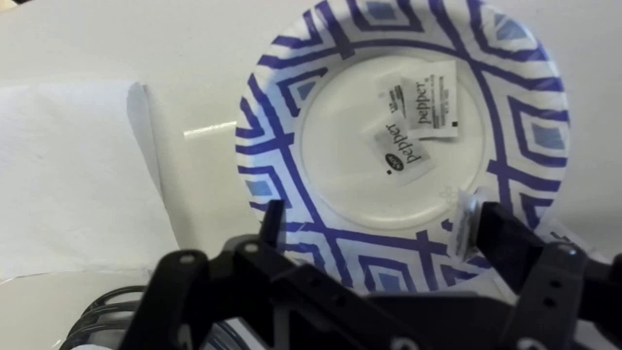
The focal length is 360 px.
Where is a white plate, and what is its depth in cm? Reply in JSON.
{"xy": [370, 226], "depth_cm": 21.0}
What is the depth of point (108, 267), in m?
0.268
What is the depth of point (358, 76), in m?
0.187
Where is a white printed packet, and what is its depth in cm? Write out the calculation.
Position in the image: (400, 153)
Endpoints: (380, 121), (416, 178)
Span in pixels = sqrt((416 - 380)^2 + (178 - 121)^2) = 67 px
Actual span ≈ 3.8 cm
Distance from the camera = focal length * actual span / span in pixels = 360 * 3.8 / 67 = 20.4 cm
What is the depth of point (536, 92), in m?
0.145
